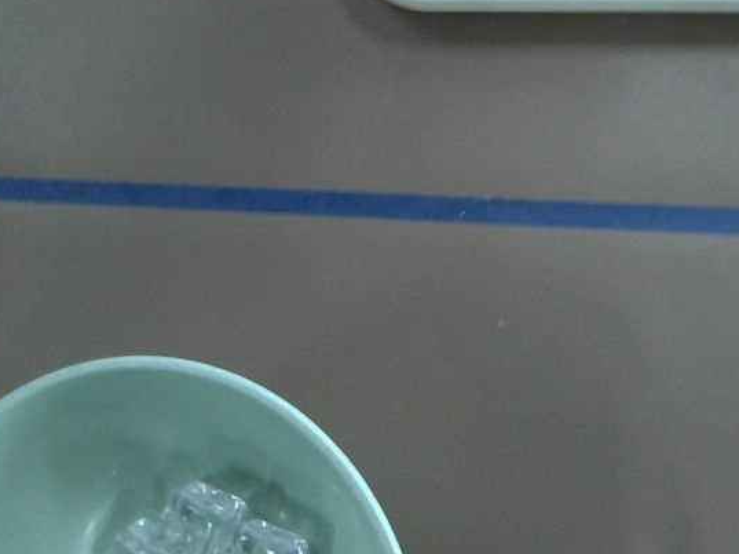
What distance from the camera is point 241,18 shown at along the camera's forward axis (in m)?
0.260

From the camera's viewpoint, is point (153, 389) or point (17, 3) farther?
point (17, 3)

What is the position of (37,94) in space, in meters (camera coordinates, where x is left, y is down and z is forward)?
(0.138, -0.076, 0.263)

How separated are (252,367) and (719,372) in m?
0.157

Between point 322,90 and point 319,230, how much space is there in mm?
57

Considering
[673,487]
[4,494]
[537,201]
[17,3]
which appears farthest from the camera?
[17,3]

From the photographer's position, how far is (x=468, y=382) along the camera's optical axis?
0.217 metres

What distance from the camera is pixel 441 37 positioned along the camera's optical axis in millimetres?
247

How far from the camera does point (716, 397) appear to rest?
0.208 meters

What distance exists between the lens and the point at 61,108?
260 mm

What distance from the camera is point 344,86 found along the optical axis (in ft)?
0.812

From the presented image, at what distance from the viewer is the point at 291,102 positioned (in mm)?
249

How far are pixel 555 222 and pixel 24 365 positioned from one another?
20.3 centimetres

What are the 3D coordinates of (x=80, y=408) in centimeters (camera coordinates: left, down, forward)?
(8.2, 3.7, 17.8)

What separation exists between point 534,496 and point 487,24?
173 mm

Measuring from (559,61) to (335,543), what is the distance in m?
0.187

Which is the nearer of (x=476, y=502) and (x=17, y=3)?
(x=476, y=502)

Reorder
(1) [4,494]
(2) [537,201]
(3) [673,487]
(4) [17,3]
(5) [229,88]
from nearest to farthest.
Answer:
1. (1) [4,494]
2. (3) [673,487]
3. (2) [537,201]
4. (5) [229,88]
5. (4) [17,3]

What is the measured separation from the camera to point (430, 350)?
22.1 centimetres

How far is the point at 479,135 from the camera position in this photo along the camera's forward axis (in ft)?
0.777

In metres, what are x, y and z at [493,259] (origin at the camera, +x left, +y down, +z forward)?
(-0.044, -0.006, 0.226)

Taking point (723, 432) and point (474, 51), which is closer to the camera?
point (723, 432)

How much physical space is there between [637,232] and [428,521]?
12.2 cm
